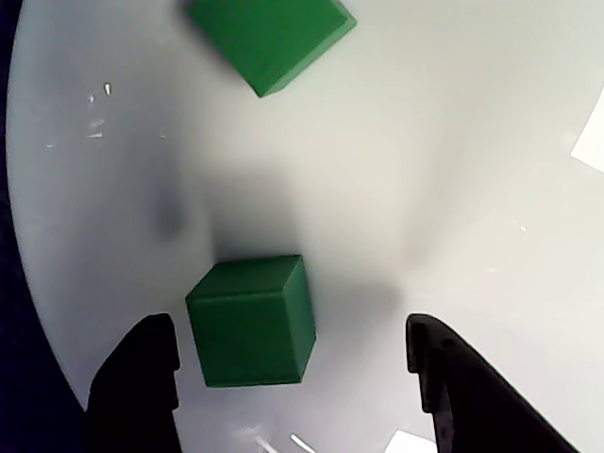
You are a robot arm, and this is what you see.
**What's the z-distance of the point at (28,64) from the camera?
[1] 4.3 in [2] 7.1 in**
[1]

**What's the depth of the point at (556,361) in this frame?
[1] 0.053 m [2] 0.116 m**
[2]

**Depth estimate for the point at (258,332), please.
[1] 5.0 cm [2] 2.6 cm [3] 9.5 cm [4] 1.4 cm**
[3]

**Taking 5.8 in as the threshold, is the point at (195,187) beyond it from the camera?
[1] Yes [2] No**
[2]

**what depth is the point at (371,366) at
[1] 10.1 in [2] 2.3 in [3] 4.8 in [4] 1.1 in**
[3]

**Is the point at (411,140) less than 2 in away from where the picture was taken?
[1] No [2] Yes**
[1]

